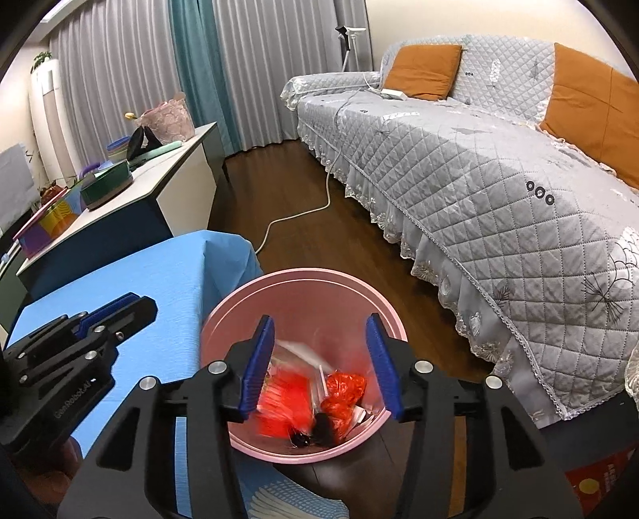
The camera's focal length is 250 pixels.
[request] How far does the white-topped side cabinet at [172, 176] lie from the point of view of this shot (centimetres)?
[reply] It's roughly 44.8 cm from the lens.
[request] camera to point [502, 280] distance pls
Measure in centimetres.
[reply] Estimated at 31.5 cm.
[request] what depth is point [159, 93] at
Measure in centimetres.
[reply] I'd say 137.7 cm.
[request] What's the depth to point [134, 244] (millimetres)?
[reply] About 378 mm.
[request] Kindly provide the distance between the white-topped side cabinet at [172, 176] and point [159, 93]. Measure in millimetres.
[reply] Around 1876 mm.
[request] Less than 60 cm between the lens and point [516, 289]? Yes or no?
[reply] yes
